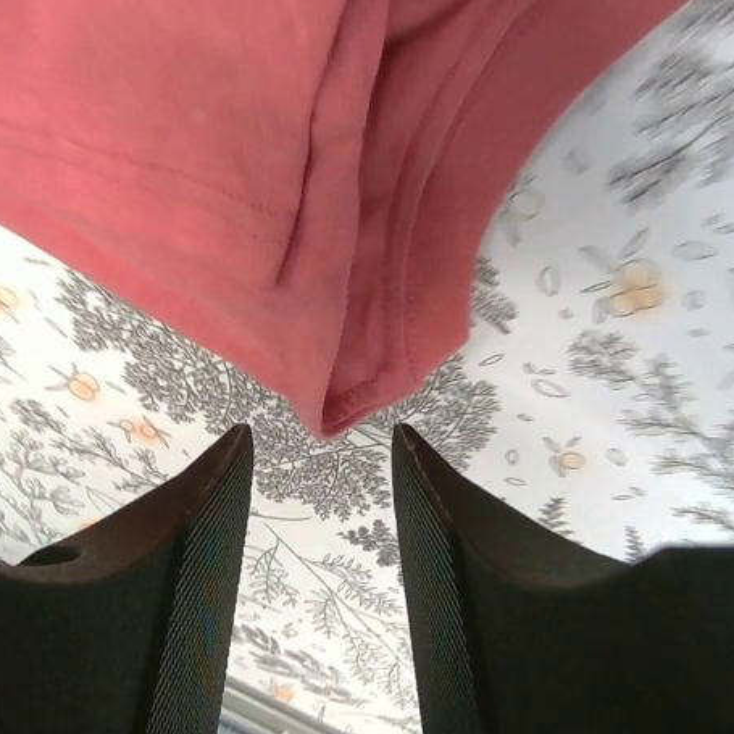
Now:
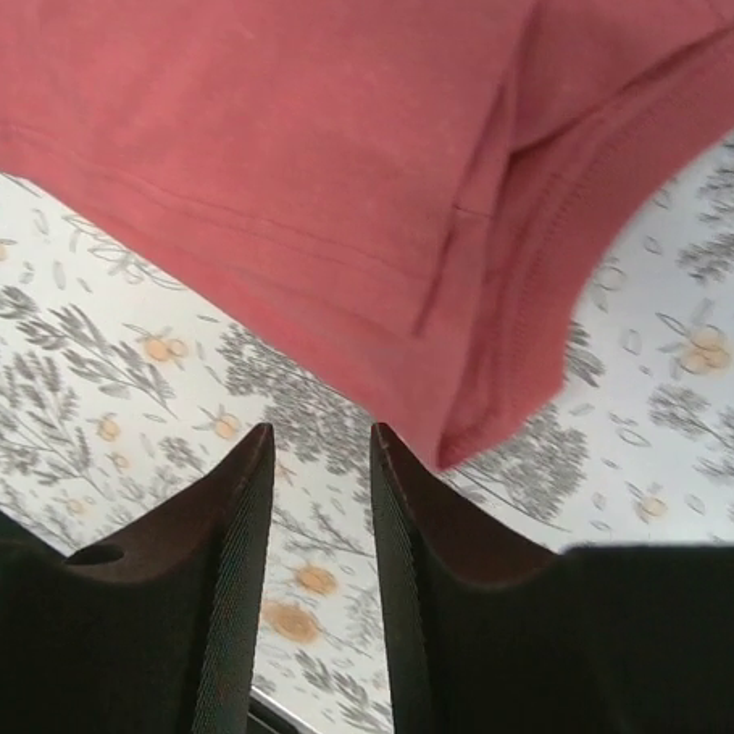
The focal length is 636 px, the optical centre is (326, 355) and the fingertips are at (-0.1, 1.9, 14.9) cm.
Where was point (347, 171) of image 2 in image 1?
[164, 71]
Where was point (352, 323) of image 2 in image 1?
[201, 268]
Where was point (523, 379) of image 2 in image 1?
[421, 329]
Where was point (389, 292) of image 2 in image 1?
[238, 231]
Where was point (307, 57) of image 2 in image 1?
out of view
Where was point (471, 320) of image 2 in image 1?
[349, 262]
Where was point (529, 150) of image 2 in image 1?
[414, 36]
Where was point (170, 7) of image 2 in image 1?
out of view
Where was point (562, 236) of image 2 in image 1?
[462, 151]
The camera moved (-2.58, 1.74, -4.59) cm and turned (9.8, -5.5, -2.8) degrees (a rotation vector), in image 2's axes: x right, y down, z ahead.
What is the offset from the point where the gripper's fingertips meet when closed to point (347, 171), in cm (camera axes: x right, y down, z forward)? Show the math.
Same point in image 1: (164, 71)
Lens distortion: small
Corrected for the turn = (164, 71) rotated by (-9.8, 5.5, 2.8) degrees = (246, 192)
Parallax in x = 246 − 347 = -101 px
Pixels from centre = 246 − 326 = -80 px
Depth = (focal length × move right − pixels from centre × move ahead) ÷ parallax = (636 × (-2.58) − (-80) × (-4.59)) ÷ (-101) = (-1640.88 − 367.2) ÷ (-101) = -2008.08 ÷ (-101) = 19.9 cm
Right of the camera = (x − centre x) × depth ÷ focal length = (347 − 326) × 19.9 ÷ 636 = 0.7 cm
Down from the camera = (y − centre y) × depth ÷ focal length = (171 − 355) × 19.9 ÷ 636 = -5.8 cm
Offset = (right, down, depth) − fingertips = (0.7, -5.8, 19.9) − (-0.1, 1.9, 14.9) = (0.8, -7.7, 5.0) cm
Is that point where the fingertips would close? no
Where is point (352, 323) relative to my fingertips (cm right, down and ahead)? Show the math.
Same point in image 1: (201, 268)
Lens distortion: small
Corrected for the turn = (201, 268) rotated by (-9.8, 5.5, 2.8) degrees = (266, 373)
Parallax in x = 266 − 352 = -86 px
Pixels from centre = 266 − 326 = -60 px
Depth = (focal length × move right − pixels from centre × move ahead) ÷ parallax = (636 × (-2.58) − (-60) × (-4.59)) ÷ (-86) = (-1640.88 − 275.4) ÷ (-86) = -1916.28 ÷ (-86) = 22.3 cm
Right of the camera = (x − centre x) × depth ÷ focal length = (352 − 326) × 22.3 ÷ 636 = 0.9 cm
Down from the camera = (y − centre y) × depth ÷ focal length = (323 − 355) × 22.3 ÷ 636 = -1.1 cm
Offset = (right, down, depth) − fingertips = (0.9, -1.1, 22.3) − (-0.1, 1.9, 14.9) = (1.0, -3.0, 7.4) cm
Is that point where the fingertips would close? no
